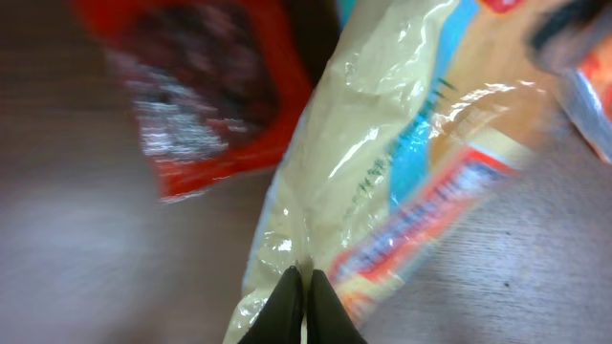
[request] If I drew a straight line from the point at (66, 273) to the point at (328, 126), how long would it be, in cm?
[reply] roughly 23.1 centimeters
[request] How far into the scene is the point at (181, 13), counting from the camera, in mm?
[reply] roughly 146 millimeters
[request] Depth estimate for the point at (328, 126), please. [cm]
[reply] roughly 16.7 centimeters
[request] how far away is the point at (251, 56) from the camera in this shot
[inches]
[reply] roughly 6.0 inches
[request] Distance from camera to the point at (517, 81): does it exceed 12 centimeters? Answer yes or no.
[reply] yes
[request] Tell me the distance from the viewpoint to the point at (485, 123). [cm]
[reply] roughly 18.3 centimeters
